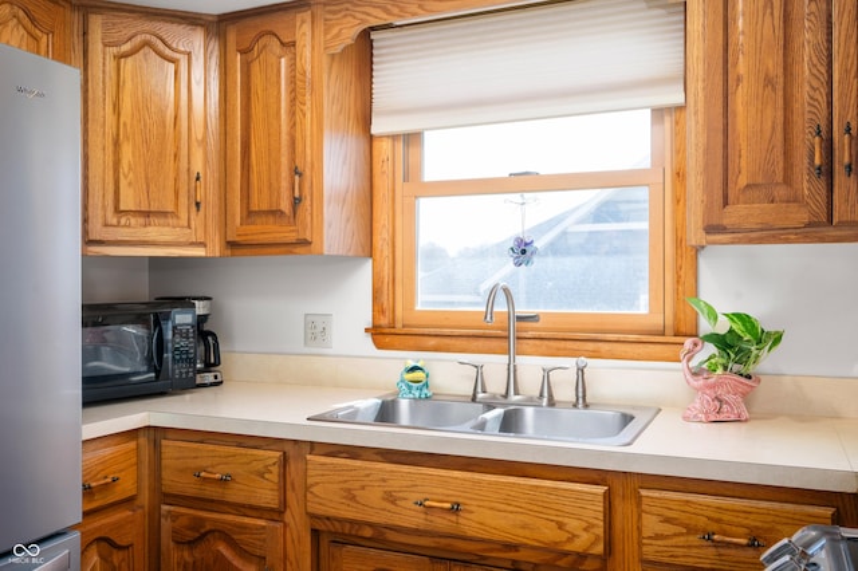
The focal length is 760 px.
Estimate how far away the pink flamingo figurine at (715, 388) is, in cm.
191.1
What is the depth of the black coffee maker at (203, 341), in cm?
264.6
